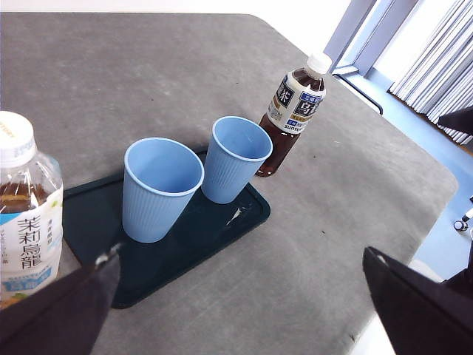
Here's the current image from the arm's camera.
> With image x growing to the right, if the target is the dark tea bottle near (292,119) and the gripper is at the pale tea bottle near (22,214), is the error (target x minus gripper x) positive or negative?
positive
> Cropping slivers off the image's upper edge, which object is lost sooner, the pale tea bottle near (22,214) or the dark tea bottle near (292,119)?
the dark tea bottle
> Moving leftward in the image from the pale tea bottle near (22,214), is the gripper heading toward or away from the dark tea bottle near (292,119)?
away from
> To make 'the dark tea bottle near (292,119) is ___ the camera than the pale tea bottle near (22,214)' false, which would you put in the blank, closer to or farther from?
closer to
